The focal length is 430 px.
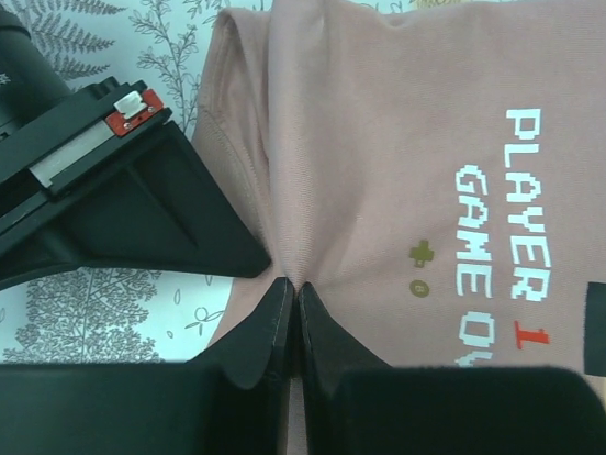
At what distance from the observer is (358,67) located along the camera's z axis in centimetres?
18.2

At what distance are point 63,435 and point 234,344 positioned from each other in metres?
0.059

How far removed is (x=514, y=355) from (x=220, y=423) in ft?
0.535

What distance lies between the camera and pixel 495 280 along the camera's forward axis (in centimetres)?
17.2

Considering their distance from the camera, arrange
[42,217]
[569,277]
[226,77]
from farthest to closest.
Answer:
[226,77]
[569,277]
[42,217]

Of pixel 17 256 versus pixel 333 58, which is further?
pixel 333 58

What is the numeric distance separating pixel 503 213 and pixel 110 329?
0.194 meters

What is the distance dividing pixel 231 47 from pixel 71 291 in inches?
5.79

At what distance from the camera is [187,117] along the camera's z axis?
0.716 feet

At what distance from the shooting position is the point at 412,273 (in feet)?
0.580

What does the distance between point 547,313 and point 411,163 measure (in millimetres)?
80

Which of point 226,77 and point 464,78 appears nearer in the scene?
point 464,78

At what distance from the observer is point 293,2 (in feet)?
0.576

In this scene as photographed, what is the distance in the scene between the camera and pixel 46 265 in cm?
15.3

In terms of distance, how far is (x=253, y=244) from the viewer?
196mm

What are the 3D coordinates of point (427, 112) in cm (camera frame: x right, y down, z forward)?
(5.2, -4.8, 18.2)

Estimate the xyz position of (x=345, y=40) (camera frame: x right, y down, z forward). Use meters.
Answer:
(0.018, -0.078, 0.181)

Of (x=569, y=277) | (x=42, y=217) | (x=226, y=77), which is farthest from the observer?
(x=226, y=77)

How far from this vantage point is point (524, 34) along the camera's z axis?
175 millimetres

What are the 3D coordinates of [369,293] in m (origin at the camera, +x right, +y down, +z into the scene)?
(0.027, 0.027, 0.175)

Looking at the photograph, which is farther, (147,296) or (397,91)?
(147,296)

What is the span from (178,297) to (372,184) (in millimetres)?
112

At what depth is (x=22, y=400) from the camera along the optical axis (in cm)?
3.1
